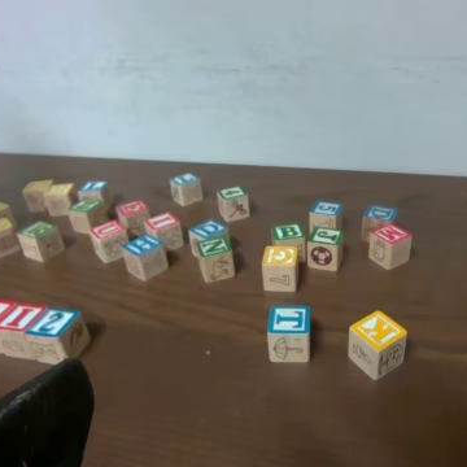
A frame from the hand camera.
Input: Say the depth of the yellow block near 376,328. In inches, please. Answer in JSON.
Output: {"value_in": 11.8}
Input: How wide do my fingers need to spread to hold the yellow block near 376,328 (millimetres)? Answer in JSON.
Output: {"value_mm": 27}
